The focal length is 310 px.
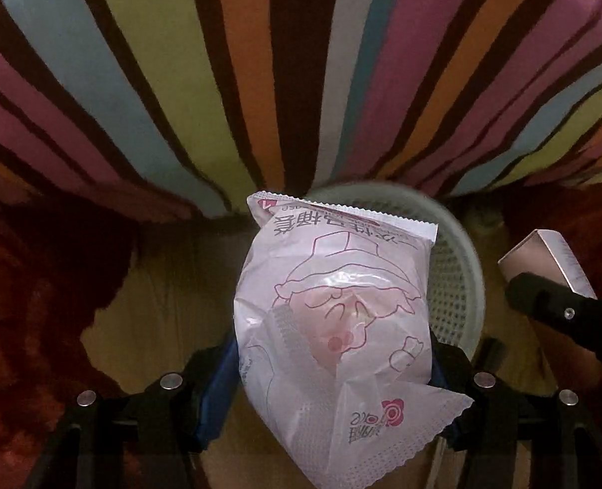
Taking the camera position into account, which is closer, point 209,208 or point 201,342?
point 209,208

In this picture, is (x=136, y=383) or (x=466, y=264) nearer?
(x=466, y=264)

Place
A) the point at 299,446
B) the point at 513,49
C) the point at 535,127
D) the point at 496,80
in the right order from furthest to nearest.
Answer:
the point at 535,127 > the point at 496,80 > the point at 513,49 > the point at 299,446

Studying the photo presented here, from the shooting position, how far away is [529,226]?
33.3cm

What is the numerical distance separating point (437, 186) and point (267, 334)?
10.53 inches

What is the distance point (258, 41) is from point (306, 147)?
0.092 m

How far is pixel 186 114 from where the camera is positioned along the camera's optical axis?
0.137m

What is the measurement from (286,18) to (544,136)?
0.706ft

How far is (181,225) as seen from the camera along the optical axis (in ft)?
1.589

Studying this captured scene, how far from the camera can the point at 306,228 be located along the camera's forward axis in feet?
0.332

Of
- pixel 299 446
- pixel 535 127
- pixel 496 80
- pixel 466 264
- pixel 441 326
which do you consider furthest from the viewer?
pixel 441 326

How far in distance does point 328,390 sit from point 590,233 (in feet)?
1.128

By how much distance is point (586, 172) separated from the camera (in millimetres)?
239

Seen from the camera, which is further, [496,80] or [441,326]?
[441,326]

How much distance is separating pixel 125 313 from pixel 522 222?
0.656 m

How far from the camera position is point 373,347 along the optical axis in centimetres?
8.2

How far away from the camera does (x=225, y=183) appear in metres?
0.233

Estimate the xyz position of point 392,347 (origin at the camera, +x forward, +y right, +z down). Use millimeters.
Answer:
(82, 26, 30)

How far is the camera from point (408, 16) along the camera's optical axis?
0.288 ft

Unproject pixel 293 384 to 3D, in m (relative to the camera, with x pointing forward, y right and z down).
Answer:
(0.082, -0.003, 0.040)

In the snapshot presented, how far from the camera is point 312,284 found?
89mm

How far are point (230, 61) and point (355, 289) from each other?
10.0 centimetres

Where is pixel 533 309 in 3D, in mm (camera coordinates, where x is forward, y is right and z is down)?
(105, 102, 29)
